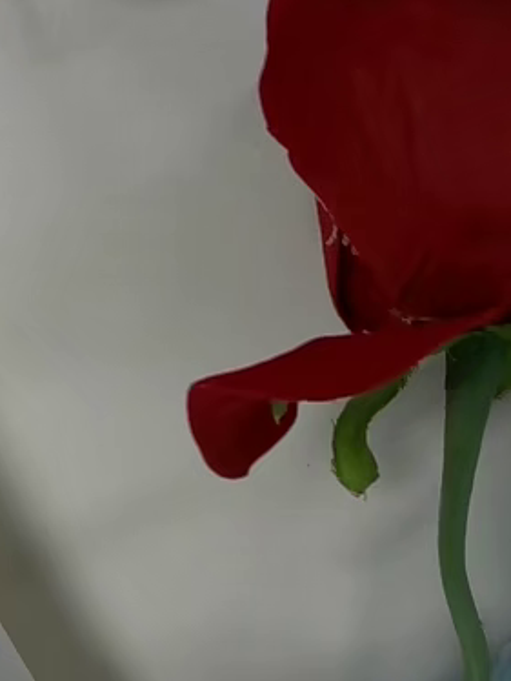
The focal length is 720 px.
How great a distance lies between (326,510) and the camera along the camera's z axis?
0.160m

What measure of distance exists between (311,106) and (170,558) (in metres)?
0.109

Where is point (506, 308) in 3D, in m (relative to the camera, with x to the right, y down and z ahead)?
(0.032, -0.004, 0.096)

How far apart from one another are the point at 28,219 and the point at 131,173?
0.083 ft

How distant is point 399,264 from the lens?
9.9 cm

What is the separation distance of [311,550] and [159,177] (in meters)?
0.089

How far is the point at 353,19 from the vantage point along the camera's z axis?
0.095 metres

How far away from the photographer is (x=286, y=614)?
0.164m

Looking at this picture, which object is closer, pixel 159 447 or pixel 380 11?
pixel 380 11

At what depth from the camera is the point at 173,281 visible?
0.156m

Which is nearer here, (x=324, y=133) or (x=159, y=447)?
(x=324, y=133)

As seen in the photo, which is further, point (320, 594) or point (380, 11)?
point (320, 594)

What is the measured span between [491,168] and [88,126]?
92 millimetres

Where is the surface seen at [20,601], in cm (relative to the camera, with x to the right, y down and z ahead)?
(-5.9, 6.6, 16.9)

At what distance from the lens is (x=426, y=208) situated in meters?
0.095

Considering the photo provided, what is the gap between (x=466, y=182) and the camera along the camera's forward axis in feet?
0.306

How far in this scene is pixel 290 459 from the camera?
15.9cm
